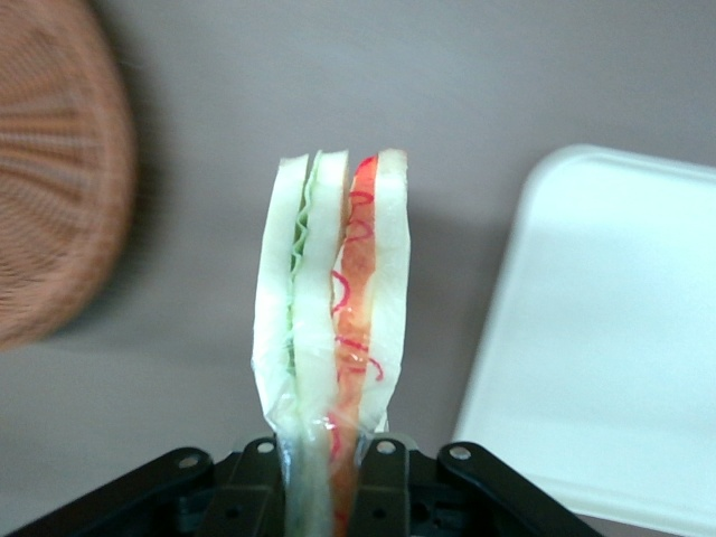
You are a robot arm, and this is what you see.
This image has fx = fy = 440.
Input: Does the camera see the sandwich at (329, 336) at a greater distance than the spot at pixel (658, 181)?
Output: no
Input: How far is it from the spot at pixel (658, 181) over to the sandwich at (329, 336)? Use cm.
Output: Estimated: 25.9 centimeters.
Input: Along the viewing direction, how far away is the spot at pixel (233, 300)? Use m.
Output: It's 0.324 meters away.
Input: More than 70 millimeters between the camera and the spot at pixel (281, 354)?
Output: yes
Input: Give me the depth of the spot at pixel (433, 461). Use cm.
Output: 11.9 centimeters from the camera.
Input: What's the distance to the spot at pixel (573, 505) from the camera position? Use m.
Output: Its depth is about 0.350 meters.
